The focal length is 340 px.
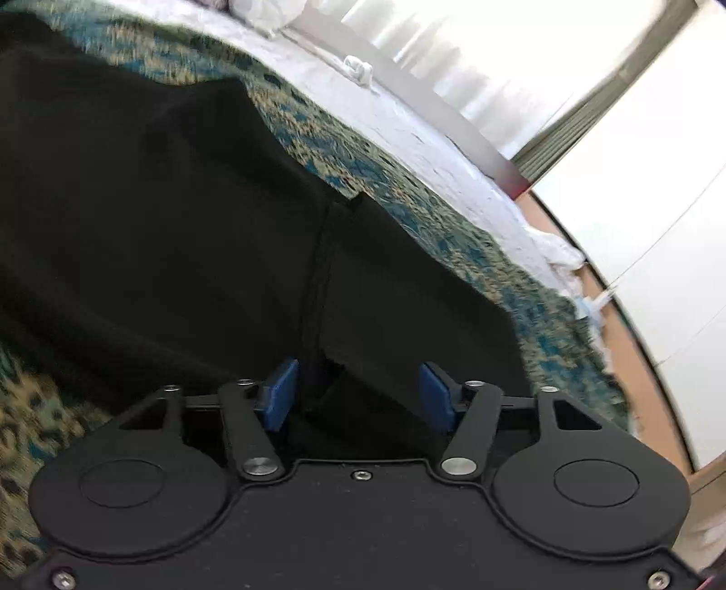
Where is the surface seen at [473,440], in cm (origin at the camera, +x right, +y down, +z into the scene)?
(2.5, 3.5, 6.8)

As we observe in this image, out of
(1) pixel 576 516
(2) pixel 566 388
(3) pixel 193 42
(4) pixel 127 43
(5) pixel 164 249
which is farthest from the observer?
(2) pixel 566 388

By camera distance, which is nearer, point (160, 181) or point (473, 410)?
point (473, 410)

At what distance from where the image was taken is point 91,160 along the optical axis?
0.417 ft

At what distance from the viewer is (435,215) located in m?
0.52

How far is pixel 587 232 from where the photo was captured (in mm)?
1186

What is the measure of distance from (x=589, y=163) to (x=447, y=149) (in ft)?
2.52

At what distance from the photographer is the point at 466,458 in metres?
0.06

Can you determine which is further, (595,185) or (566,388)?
(595,185)

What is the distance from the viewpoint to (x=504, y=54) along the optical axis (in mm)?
1287

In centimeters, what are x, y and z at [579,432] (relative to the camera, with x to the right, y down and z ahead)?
(5.2, 3.5, 6.3)

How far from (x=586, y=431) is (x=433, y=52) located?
1.72 meters

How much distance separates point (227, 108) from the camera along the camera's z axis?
22.7cm

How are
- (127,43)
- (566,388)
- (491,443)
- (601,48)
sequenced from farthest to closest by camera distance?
(601,48)
(566,388)
(127,43)
(491,443)

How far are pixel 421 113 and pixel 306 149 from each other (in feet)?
4.62

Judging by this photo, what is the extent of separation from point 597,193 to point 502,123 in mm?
644

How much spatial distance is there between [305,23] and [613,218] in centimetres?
159.5

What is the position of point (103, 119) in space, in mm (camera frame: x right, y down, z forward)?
(-160, -103, 143)

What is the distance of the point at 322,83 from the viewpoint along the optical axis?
68.3 cm

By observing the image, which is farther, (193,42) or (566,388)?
(566,388)

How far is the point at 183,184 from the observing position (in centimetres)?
16.9

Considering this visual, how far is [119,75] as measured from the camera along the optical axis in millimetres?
177

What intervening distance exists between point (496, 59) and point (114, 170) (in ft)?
5.82
